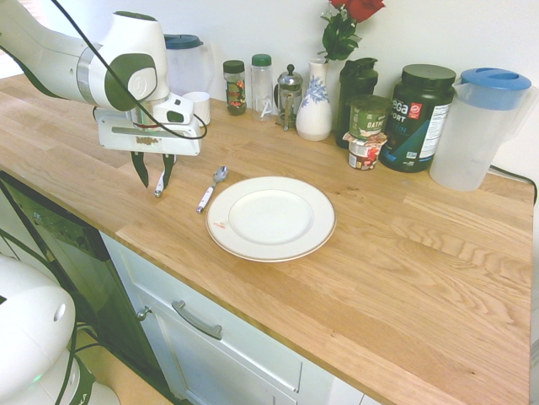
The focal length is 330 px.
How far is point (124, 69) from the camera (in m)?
0.480
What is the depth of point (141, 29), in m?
0.517
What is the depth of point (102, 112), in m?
0.640
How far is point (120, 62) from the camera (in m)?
0.478
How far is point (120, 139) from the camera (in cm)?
66.2
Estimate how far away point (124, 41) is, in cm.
49.8
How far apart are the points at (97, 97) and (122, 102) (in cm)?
3.5
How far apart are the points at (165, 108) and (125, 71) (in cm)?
13.0
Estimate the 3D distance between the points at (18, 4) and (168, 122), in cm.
26.1
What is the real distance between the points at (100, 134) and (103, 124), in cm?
2.4
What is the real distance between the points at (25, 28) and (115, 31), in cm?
11.3
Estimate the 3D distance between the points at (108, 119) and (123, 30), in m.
0.186
